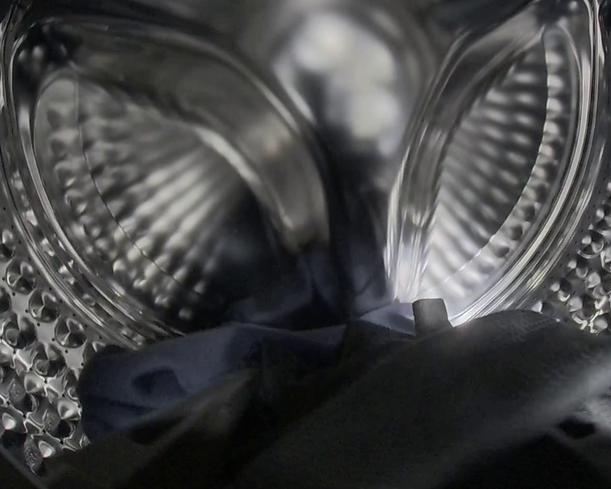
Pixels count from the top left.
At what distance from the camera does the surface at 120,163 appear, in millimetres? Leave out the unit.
152
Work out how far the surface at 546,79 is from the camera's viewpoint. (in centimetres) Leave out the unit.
15
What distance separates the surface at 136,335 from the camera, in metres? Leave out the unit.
0.20
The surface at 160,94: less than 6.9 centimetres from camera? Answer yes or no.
No
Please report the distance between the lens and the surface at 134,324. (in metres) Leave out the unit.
0.20
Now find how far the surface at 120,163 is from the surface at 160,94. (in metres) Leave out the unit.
0.05
